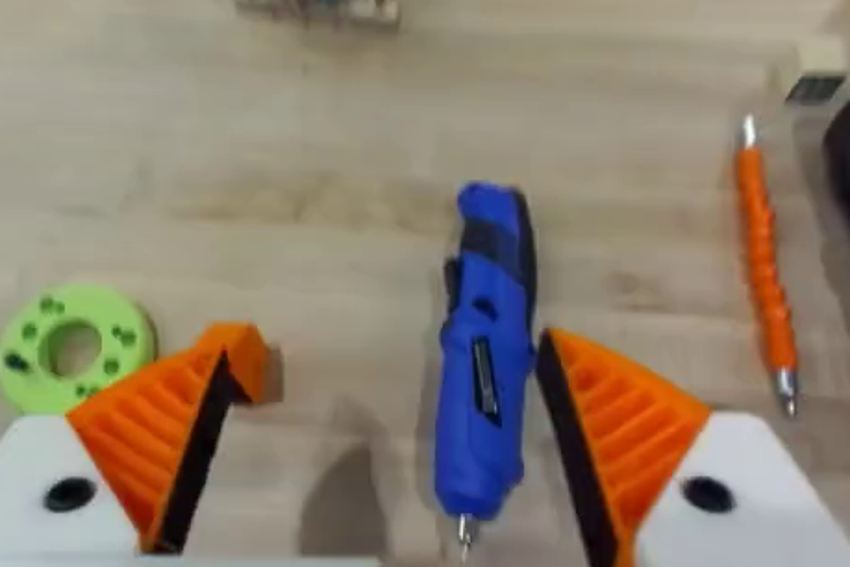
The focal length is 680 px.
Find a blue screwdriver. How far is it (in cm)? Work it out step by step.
Position in the image: (491, 273)
Edges: (476, 537), (497, 185)
Size in pixels = √((497 - 476)² + (537 - 185)²) = 353 px
Real size ≈ 20.9 cm
Depth = focal length · real size / size in pixels = 680 · 20.9 / 353 = 40.3 cm
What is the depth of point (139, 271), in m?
0.444
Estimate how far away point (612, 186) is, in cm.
46.1
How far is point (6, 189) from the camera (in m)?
0.471
